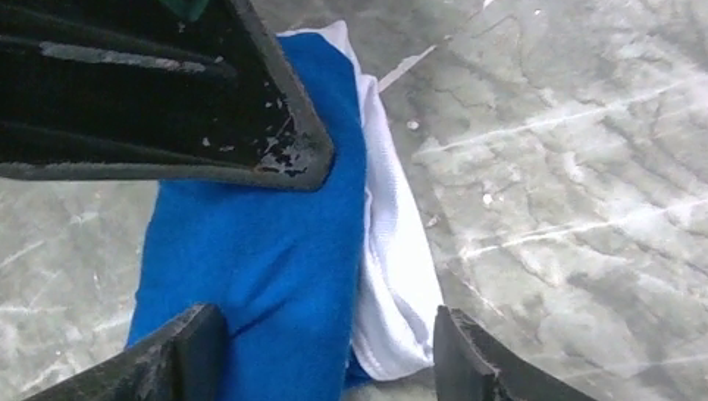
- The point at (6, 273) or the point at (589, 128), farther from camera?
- the point at (6, 273)
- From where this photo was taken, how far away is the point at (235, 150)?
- 0.143m
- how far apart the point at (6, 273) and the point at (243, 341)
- 0.117m
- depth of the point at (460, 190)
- 0.169m
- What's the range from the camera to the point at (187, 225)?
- 0.162m
